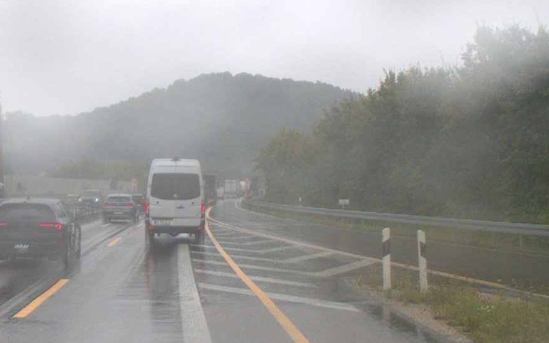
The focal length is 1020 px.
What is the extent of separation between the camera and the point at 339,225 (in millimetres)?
53637

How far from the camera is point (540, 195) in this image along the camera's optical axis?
128 ft

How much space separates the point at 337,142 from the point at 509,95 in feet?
97.2

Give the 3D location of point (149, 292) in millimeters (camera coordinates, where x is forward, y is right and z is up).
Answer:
(31710, -3935, -3618)

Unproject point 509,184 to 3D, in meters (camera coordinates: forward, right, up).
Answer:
(41.48, 9.31, -0.50)

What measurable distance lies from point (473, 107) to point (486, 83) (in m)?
1.37

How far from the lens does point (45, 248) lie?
66.5 feet

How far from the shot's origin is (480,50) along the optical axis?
160 ft

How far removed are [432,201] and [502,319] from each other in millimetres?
38011

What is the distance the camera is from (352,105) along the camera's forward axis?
67.7m

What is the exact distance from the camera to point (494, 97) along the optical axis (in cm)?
4444

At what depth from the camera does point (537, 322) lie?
11.3 metres

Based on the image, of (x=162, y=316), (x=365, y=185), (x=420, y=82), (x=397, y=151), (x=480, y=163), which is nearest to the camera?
(x=162, y=316)

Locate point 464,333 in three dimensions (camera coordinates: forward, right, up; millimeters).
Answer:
(11962, 2187, -1789)

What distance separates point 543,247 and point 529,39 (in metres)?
13.6

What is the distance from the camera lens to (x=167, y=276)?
32.0 meters

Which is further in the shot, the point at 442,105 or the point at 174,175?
the point at 442,105

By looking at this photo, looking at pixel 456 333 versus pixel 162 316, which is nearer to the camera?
pixel 456 333

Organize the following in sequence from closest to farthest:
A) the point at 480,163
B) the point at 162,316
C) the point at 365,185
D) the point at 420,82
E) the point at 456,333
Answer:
the point at 456,333 < the point at 162,316 < the point at 480,163 < the point at 420,82 < the point at 365,185

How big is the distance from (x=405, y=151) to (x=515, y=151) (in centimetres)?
1588

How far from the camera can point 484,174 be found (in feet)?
147

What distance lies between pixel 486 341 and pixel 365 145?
166 ft

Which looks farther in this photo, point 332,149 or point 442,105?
point 332,149
